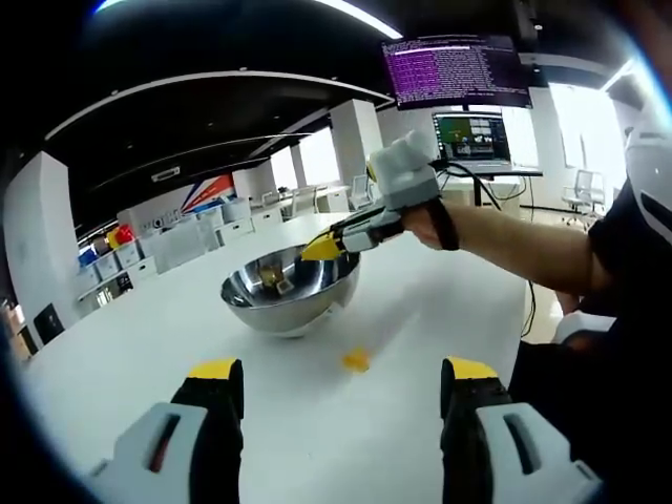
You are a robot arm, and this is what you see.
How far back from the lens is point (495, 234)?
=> Point (495, 234) sits 229 millimetres from the camera.
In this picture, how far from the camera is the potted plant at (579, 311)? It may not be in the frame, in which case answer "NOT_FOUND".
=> NOT_FOUND
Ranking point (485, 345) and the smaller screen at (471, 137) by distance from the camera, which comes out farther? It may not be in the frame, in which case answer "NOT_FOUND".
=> Between point (485, 345) and the smaller screen at (471, 137), the more distant from the lens is the smaller screen at (471, 137).
